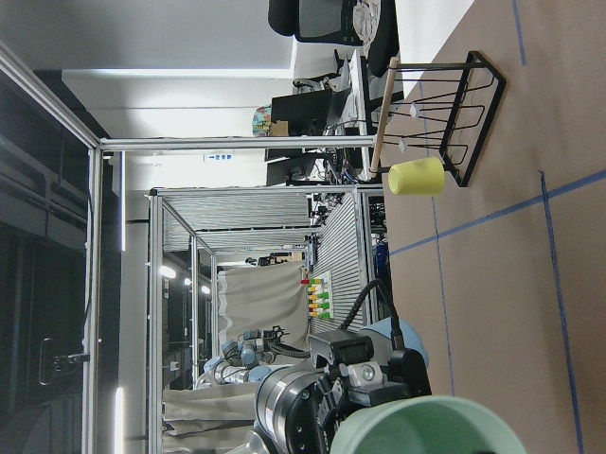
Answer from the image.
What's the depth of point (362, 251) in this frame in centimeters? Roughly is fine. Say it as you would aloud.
Two hundred five centimetres

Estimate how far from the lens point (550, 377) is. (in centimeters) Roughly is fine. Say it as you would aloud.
Sixty-four centimetres

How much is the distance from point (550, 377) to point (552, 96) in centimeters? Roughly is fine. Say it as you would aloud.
Forty centimetres

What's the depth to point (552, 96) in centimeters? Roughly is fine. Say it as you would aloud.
Sixty-one centimetres

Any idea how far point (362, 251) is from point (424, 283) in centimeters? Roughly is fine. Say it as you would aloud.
Ninety-two centimetres

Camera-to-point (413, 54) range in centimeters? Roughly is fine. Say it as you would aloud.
One hundred forty-one centimetres

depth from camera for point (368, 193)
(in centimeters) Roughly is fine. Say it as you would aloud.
Two hundred ten centimetres

